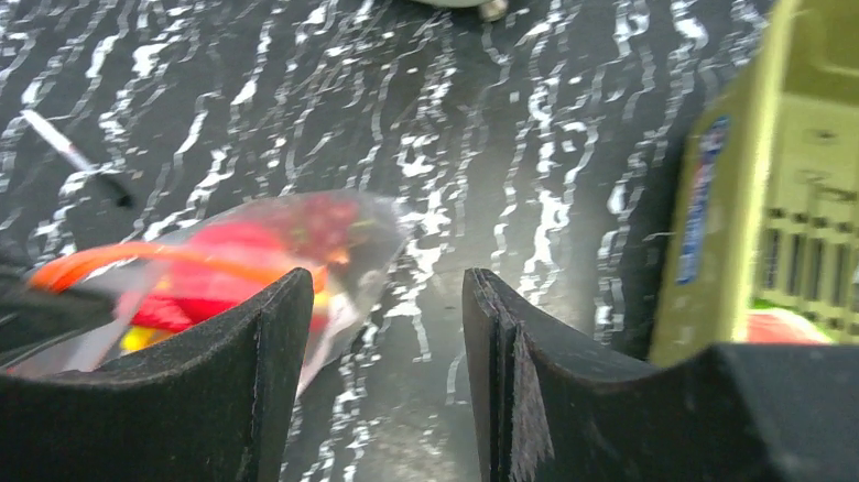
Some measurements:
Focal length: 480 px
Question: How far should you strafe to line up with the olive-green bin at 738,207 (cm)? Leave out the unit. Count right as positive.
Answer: +18.3

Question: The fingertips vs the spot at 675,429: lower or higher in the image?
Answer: Higher

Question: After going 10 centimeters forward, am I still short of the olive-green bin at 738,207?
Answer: Nope

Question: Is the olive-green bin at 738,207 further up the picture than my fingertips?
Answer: Yep

